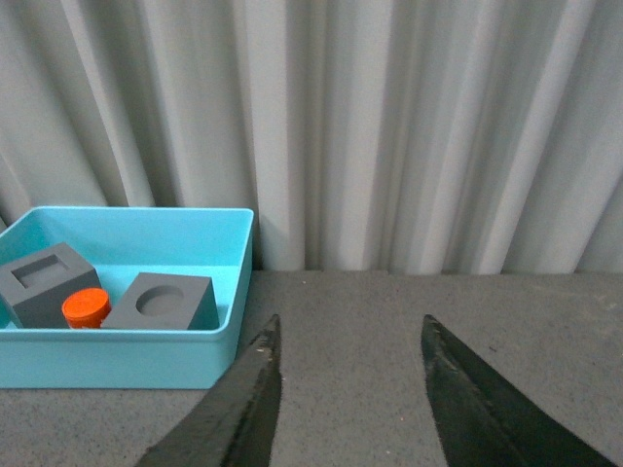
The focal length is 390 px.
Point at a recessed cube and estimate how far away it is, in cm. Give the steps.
Pixel: (159, 301)
Edge pixels: (120, 300), (215, 302)
Apparent size = √((215 - 120)² + (302 - 300)²) = 95 px
True size ≈ 10.2 cm
Depth = focal length × true size / apparent size = 390 × 10.2 / 95 = 41.9 cm
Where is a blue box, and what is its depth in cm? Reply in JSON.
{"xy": [59, 350], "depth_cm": 37.8}
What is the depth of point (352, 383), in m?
0.433
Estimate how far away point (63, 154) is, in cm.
51.0
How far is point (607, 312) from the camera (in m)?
0.538
